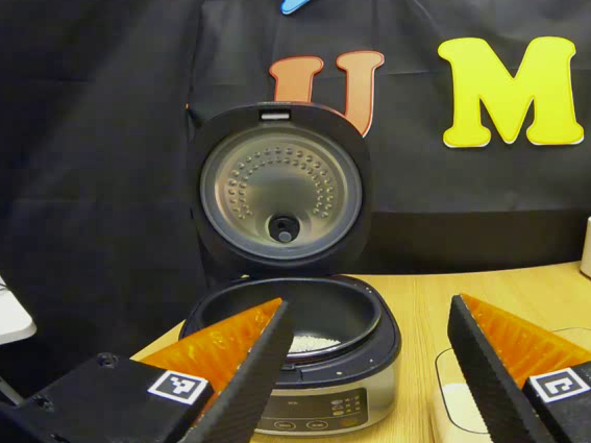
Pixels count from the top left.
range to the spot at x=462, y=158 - 61cm
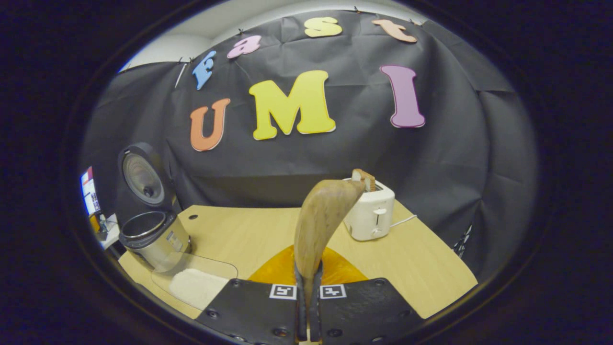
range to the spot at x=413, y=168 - 52cm
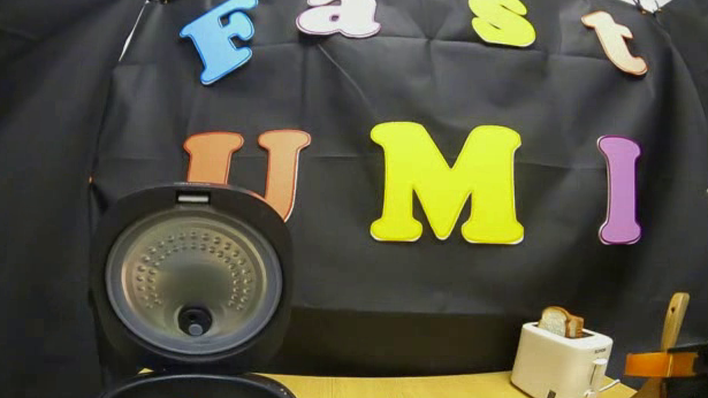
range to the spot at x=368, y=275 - 70cm
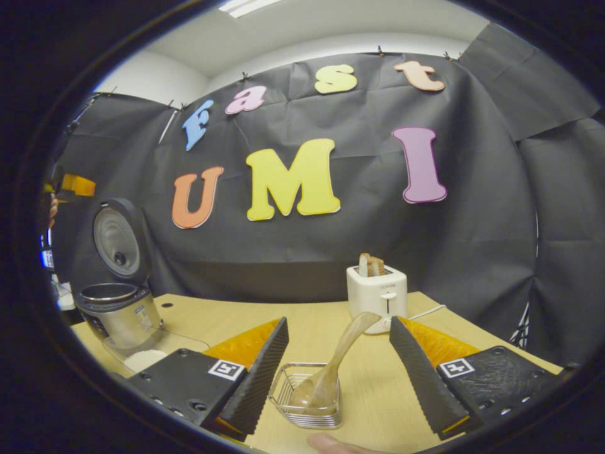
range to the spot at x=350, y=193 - 66cm
